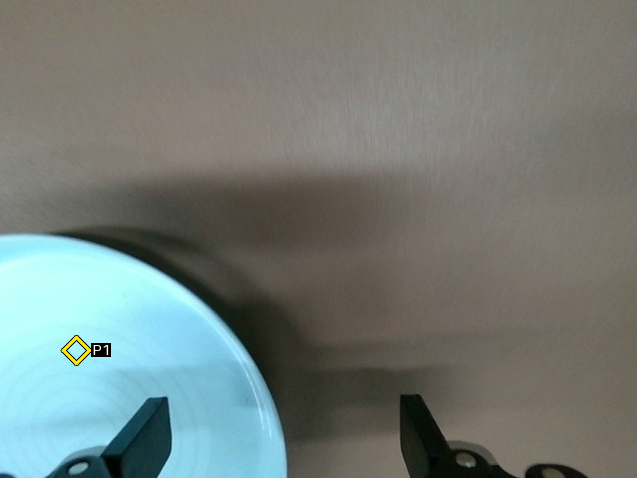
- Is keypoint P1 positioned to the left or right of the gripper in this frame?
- Left.
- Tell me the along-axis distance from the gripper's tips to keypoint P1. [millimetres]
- Roughly 15 millimeters.
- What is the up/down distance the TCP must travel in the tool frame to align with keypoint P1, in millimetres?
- 18 millimeters up.
